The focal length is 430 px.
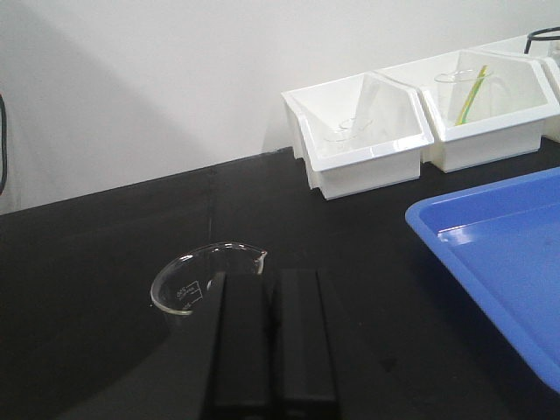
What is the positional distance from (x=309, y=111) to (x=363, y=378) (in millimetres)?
675

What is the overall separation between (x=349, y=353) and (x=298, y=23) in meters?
0.73

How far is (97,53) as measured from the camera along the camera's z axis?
72.8 cm

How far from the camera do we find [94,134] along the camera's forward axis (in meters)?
0.78

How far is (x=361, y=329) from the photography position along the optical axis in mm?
353

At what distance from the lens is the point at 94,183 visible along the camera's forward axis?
812 mm

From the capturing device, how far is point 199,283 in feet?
1.08

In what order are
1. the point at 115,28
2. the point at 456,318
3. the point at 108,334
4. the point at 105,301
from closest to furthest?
the point at 456,318 → the point at 108,334 → the point at 105,301 → the point at 115,28

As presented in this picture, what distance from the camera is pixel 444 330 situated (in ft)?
1.10

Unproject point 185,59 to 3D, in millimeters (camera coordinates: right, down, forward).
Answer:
(-151, -232, 744)

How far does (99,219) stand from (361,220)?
42.4cm

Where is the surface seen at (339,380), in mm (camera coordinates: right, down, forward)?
(12, 34, 78)

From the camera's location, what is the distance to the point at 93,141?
2.568 ft

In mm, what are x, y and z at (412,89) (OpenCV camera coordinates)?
(180, -135, 559)

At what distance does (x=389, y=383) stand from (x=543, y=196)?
1.475 feet

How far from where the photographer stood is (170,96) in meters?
0.77

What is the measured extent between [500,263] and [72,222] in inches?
24.09

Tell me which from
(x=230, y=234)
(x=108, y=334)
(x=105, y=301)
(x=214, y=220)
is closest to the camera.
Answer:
(x=108, y=334)

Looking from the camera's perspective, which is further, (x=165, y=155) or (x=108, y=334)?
(x=165, y=155)

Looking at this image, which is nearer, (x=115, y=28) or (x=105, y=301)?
(x=105, y=301)

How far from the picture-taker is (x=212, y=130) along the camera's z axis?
795 mm

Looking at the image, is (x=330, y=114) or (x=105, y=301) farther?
(x=330, y=114)

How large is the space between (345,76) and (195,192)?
1.116 feet
